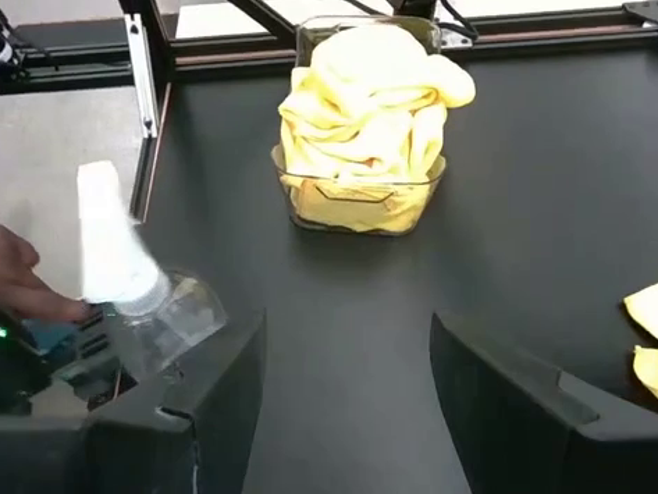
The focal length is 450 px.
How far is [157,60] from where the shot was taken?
2.025ft

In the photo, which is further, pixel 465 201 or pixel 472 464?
pixel 465 201

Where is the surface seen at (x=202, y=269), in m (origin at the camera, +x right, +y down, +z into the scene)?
(-0.140, 0.024, 0.491)

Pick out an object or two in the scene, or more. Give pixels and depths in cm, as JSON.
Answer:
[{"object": "yellow-filled basket", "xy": [365, 191], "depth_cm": 42.5}]

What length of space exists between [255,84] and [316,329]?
0.38 meters

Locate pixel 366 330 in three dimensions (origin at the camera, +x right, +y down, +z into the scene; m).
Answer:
(0.037, 0.084, 0.454)

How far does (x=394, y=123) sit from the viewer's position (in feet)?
1.45

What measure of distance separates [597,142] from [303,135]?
0.38 m

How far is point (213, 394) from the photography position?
6.3 centimetres

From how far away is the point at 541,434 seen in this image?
0.07 m

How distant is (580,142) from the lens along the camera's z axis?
0.58m

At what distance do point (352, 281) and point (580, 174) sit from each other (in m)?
0.31

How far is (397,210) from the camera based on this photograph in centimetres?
46.5

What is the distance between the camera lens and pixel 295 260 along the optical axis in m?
0.49

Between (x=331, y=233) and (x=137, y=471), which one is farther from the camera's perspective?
(x=331, y=233)

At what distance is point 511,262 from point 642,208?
0.18 m

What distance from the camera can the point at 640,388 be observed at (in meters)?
0.42
